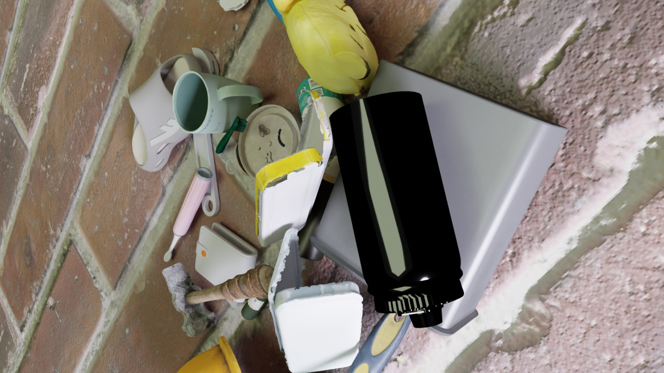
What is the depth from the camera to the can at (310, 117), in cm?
58.2
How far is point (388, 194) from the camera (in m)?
0.377
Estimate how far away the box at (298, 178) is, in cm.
50.5
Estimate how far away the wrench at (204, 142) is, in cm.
77.7
